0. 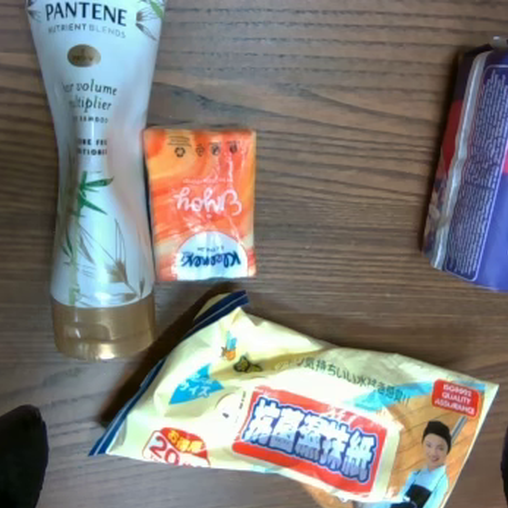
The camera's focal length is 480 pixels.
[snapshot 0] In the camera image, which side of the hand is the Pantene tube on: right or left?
left

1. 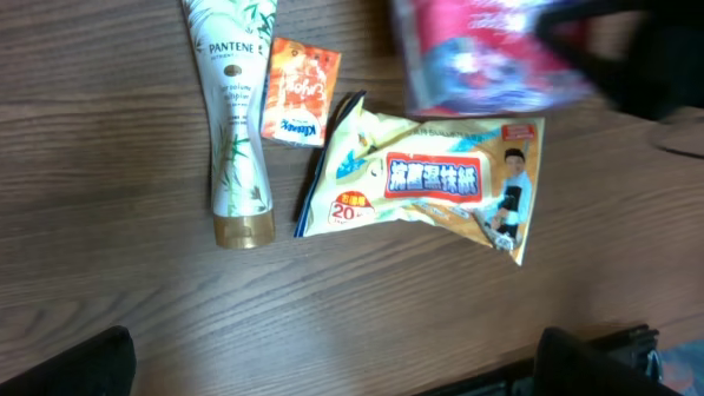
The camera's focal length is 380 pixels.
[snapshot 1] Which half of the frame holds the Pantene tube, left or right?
left

